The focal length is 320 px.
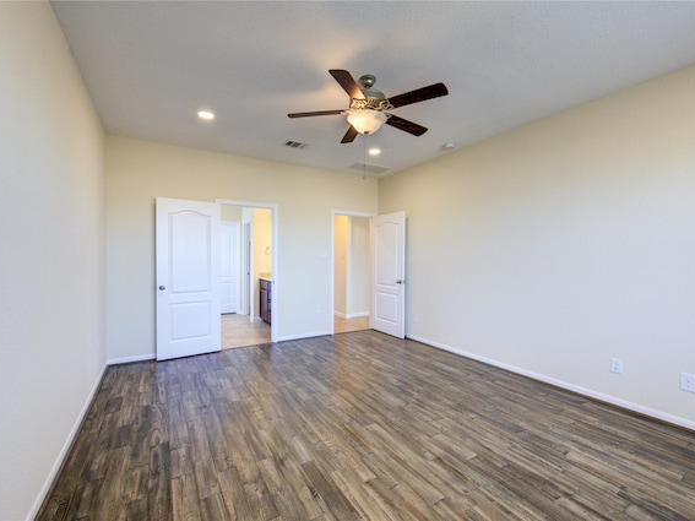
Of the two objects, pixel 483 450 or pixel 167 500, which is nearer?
pixel 167 500

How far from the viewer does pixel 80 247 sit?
8.07 ft

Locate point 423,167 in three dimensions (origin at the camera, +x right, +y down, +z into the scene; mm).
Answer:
(1162, -1436, 4952)

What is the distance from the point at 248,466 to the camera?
1987 mm

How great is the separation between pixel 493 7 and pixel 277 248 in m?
3.74

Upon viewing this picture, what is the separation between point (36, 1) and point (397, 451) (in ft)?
11.0

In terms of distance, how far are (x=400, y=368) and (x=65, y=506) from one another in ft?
9.97

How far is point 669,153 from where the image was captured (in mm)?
2662

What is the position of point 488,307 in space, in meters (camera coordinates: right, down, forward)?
(1.74, 0.58, 4.03)

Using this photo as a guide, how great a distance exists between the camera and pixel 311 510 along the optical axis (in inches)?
65.3

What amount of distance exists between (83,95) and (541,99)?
13.2 feet

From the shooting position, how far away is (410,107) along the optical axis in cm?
309

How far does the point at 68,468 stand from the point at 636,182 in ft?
15.6

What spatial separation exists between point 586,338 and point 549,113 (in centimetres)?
226

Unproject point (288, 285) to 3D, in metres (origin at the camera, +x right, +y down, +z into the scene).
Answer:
(-0.93, 0.38, 4.95)

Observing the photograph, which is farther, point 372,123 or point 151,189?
point 151,189

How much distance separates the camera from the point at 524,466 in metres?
2.08

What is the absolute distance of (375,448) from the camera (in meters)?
2.22

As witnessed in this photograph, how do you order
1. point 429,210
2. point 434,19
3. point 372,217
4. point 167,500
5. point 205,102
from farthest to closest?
point 372,217 > point 429,210 > point 205,102 > point 434,19 > point 167,500

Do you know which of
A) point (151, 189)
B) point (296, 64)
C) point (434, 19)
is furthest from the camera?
point (151, 189)

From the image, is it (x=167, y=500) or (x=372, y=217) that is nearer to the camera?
(x=167, y=500)

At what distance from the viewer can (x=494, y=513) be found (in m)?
1.69

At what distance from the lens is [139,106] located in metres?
3.00
